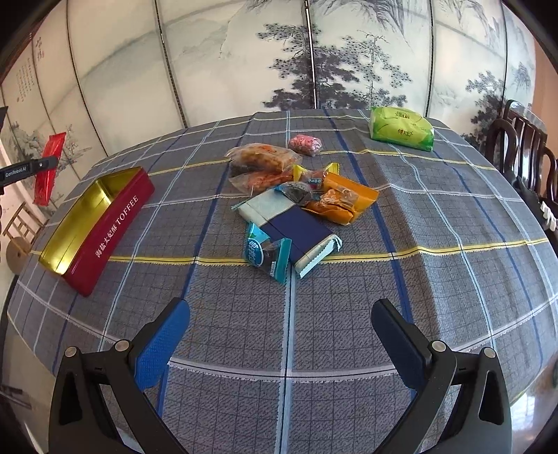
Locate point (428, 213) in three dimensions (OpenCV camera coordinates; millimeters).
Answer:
(196, -30, 234)

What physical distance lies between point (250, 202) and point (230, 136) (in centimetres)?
29.1

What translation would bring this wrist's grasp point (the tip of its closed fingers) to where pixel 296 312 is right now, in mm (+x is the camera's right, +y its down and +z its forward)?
(13, 29, 46)

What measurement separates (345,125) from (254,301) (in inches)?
17.08

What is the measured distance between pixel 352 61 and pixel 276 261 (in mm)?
735

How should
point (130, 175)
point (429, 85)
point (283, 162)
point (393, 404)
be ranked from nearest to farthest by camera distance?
1. point (393, 404)
2. point (283, 162)
3. point (130, 175)
4. point (429, 85)

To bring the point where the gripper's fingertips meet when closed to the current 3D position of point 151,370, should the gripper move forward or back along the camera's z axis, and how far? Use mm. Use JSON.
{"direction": "back", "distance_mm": 70}

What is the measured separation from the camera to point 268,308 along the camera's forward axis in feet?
0.59

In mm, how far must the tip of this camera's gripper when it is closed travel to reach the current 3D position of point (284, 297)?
60

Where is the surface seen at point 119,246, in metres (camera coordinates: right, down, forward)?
(-0.241, 0.014, 0.256)

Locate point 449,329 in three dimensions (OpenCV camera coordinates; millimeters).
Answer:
(155, 85, 137)

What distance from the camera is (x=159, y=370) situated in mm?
65

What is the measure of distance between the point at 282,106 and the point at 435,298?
73.1 cm

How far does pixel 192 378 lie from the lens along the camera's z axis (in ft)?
0.46

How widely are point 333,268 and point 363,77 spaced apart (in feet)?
2.39

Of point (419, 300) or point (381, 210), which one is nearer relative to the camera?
point (419, 300)

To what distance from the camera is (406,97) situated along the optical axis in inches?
23.55

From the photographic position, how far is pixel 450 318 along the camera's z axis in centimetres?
14.3

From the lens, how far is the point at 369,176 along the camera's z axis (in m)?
0.29

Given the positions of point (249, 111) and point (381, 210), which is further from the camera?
point (249, 111)

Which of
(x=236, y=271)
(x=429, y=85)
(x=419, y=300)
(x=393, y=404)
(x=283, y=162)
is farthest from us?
(x=429, y=85)

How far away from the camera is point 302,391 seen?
5.15 inches

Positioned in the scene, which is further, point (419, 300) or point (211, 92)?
point (211, 92)

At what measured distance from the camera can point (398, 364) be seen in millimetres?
68

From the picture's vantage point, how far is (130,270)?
224mm

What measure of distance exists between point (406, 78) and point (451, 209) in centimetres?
67.5

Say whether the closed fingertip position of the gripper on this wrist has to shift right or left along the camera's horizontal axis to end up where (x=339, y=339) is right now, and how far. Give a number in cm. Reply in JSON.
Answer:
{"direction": "right", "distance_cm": 4.7}
